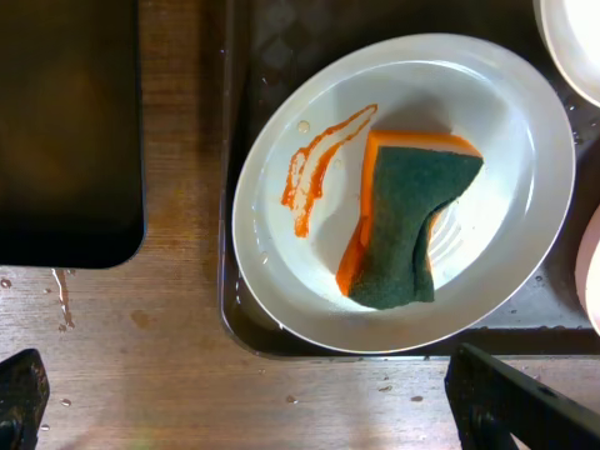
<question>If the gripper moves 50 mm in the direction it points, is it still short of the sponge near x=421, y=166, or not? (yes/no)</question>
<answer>yes</answer>
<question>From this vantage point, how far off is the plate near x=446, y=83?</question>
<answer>Around 213 mm.</answer>
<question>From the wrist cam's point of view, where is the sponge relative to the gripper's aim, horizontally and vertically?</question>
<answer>Adjust 86 mm to the right and 10 mm up.</answer>
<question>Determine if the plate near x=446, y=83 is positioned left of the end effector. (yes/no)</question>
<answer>no</answer>
